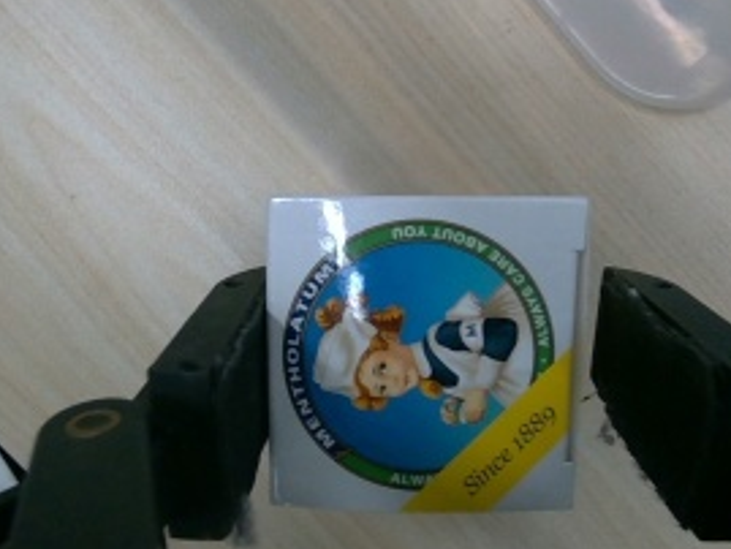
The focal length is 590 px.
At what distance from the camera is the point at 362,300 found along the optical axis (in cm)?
7.2

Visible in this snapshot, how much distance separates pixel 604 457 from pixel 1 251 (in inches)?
6.33

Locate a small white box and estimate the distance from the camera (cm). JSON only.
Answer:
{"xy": [430, 267], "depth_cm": 7.0}

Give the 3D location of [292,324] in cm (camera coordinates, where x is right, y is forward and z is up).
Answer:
(-0.9, 7.4, -0.6)

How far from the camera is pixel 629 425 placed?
0.289 feet

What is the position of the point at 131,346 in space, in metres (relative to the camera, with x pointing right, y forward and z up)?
(-0.059, 0.152, -0.018)

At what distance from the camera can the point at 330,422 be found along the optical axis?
0.244 feet

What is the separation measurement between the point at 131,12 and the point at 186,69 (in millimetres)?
19

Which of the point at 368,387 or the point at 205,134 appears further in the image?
the point at 205,134

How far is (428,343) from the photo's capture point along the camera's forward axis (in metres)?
0.074

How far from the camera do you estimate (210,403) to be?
0.065 metres

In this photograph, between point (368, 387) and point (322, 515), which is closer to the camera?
point (368, 387)

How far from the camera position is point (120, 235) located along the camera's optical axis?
0.489ft

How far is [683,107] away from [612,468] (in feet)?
0.298

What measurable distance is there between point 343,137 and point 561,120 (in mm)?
52

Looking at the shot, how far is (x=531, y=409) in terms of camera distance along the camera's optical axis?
2.91 inches

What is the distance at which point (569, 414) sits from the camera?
0.235ft
